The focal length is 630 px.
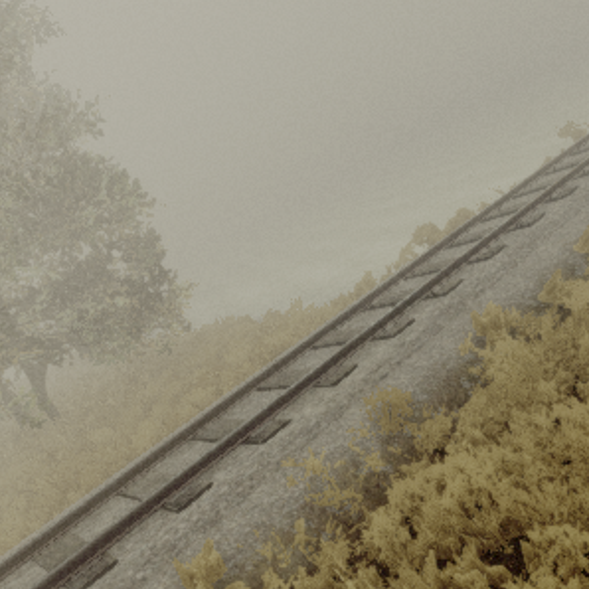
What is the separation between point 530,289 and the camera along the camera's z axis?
9.40 m

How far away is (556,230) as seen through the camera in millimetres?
11483

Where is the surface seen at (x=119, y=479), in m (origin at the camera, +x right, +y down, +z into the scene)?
(-2.50, 2.69, 8.78)

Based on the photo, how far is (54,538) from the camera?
814 cm

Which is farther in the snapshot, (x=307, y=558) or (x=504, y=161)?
(x=504, y=161)

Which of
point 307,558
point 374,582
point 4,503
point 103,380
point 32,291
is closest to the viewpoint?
point 374,582

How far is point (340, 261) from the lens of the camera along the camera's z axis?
82.6 feet

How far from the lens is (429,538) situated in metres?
5.18

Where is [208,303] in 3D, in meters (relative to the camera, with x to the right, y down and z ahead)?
(-4.29, 0.72, 32.27)

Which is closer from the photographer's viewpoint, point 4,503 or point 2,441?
point 4,503

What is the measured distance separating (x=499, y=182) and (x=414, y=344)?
62.8ft

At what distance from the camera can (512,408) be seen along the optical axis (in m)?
6.60

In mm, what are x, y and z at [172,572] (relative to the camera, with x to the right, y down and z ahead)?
(-1261, 2898, 6196)

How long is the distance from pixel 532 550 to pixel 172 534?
3.97 metres

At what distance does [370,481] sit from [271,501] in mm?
1113

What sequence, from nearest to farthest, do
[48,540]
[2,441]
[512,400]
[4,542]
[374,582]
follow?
[374,582], [512,400], [48,540], [4,542], [2,441]

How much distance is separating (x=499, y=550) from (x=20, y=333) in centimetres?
1455

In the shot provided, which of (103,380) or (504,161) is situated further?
(504,161)

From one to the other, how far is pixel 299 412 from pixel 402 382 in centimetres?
145

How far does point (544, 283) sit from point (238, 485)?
5454mm

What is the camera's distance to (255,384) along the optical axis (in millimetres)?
10375
